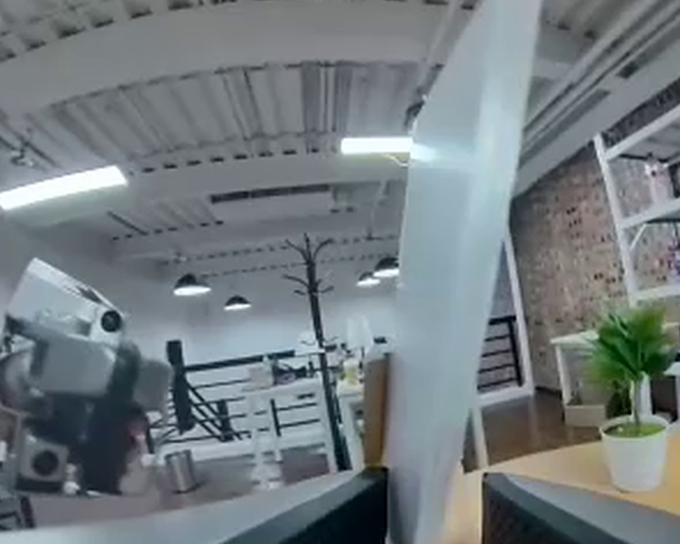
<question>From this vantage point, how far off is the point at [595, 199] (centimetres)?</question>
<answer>248.9 centimetres.</answer>
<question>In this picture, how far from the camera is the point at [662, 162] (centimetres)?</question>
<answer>Somewhere near 165.6 centimetres.</answer>
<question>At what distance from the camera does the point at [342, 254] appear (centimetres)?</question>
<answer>Roughly 518.9 centimetres from the viewpoint.</answer>
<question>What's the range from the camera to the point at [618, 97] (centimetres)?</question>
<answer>I'd estimate 204.9 centimetres.</answer>
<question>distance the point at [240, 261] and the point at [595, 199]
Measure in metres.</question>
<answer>Approximately 4.745 metres.</answer>
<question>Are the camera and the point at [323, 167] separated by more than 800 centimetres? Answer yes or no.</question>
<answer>no</answer>
